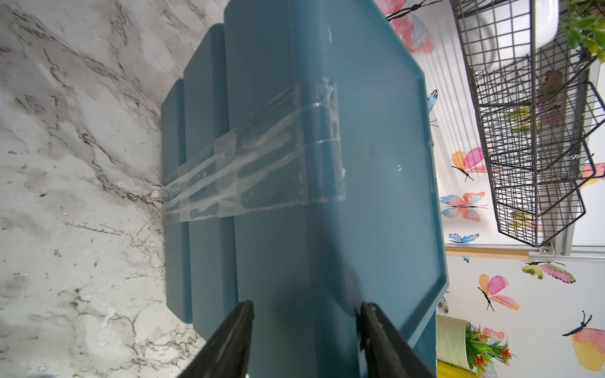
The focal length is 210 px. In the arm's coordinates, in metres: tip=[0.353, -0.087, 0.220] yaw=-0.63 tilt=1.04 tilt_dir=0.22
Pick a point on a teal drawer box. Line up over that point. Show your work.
Teal drawer box: at (360, 163)
Spot straight below the gripper: (305, 312)
Offset right in the image ≈ 0.016 m
Offset up in the image ≈ 0.065 m
Image right, in the arm's axes = (cos(yaw), sin(yaw)) = (cos(-0.63), sin(-0.63)) = (0.808, -0.589)
Image up, in the arm's axes = (-sin(yaw), cos(yaw)) = (0.589, 0.808)
Move = offset right × image right + offset up × image up = 0.016 × (0.808, -0.589) + 0.065 × (0.589, 0.808) = (0.051, 0.043) m
Goal = tip + move = (0.353, -0.087) + (0.051, 0.043) = (0.404, -0.044) m
Distance to move = √(0.051² + 0.043²) = 0.067 m
Already lined up (within 0.02 m)? 0.067 ≥ 0.02, so no
